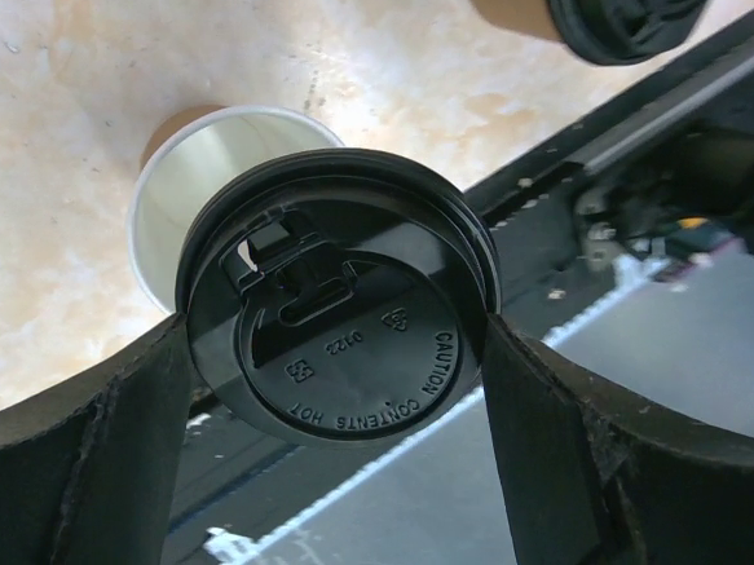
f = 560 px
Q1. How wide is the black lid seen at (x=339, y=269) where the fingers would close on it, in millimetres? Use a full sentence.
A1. The true width of the black lid seen at (x=339, y=269) is 82mm.

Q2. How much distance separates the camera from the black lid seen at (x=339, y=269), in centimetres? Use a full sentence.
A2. In camera coordinates, the black lid seen at (x=339, y=269) has a depth of 13.3cm.

